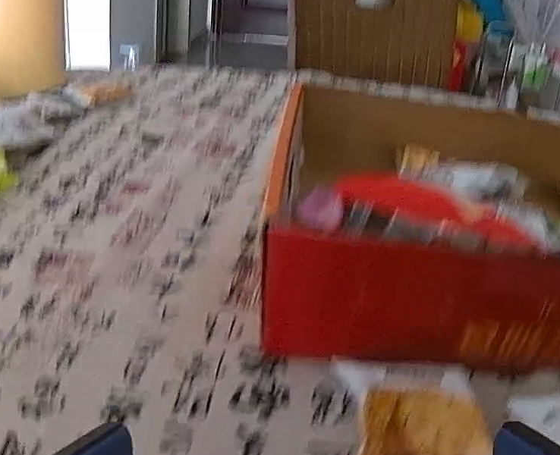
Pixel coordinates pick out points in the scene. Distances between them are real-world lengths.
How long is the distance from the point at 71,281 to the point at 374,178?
7.04 inches

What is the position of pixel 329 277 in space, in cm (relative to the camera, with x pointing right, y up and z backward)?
(2.0, -2.0, -22.5)

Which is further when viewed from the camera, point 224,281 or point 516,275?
point 224,281

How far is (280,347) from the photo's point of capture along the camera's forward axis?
24.8 cm

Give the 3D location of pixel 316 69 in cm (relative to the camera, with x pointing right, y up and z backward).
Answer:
(7.5, 33.8, -117.8)

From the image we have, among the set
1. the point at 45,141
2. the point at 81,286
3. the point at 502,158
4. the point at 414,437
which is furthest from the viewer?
the point at 45,141

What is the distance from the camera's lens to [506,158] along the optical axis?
1.394ft

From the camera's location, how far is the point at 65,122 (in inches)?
20.39

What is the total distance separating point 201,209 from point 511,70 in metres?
1.911

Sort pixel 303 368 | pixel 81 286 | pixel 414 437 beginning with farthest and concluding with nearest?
pixel 81 286 → pixel 303 368 → pixel 414 437

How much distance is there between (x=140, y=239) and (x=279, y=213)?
0.140 metres

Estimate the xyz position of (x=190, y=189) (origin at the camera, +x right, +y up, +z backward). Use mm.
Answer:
(-64, 28, -400)

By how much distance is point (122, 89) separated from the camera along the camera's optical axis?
1.957 feet

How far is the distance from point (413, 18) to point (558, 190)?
0.867m

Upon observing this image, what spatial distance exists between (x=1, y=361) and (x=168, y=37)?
3.790m

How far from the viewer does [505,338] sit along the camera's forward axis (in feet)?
0.767

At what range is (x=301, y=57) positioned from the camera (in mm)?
1161

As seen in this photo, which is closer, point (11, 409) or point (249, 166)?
point (11, 409)

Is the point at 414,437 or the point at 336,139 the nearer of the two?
the point at 414,437

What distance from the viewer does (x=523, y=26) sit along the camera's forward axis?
242.9 cm

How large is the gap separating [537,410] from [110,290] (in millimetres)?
216

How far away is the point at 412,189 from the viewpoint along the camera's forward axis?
0.677 feet

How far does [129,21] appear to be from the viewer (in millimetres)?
2885
